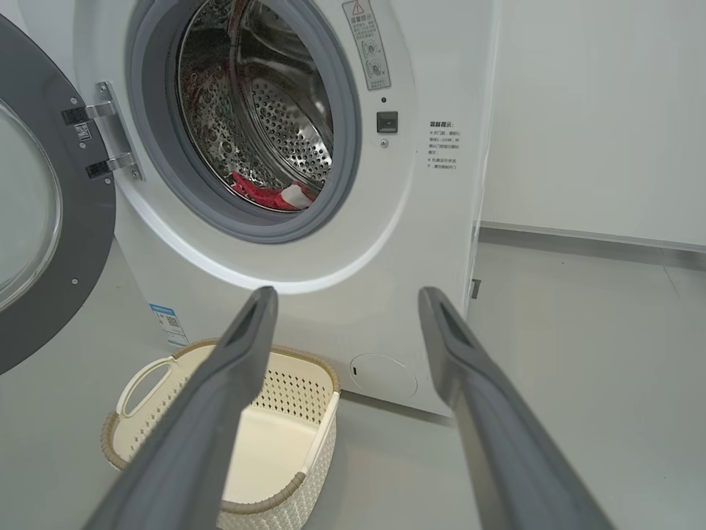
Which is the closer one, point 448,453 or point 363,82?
point 363,82

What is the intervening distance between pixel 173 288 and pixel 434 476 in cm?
50.8

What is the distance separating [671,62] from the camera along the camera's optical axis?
2.324ft

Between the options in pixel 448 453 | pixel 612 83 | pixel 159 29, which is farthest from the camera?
pixel 612 83

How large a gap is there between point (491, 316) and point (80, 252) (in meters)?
0.747

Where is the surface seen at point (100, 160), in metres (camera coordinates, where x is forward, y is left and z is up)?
(0.469, 0.340, 0.141)

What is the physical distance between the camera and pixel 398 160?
1.267 ft

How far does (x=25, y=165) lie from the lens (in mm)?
382

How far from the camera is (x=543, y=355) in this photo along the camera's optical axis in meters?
0.673

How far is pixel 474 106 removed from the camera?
327 millimetres

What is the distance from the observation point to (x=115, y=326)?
822 millimetres

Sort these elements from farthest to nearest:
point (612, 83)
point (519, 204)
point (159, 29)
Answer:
point (519, 204) → point (612, 83) → point (159, 29)

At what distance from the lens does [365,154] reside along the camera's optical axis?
0.397 m

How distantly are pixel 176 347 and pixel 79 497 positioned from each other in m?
0.321

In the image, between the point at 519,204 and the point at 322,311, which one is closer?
the point at 322,311

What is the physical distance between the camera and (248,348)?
7.9cm

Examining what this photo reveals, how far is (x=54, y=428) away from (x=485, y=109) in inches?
31.87

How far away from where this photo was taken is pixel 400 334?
0.488m

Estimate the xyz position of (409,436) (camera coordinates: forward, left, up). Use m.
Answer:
(0.542, -0.088, -0.266)

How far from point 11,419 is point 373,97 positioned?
2.693ft

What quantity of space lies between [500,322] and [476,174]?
1.628 feet

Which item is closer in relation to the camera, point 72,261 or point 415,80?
point 415,80

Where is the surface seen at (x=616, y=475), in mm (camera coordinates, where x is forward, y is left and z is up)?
(468, -356, -283)
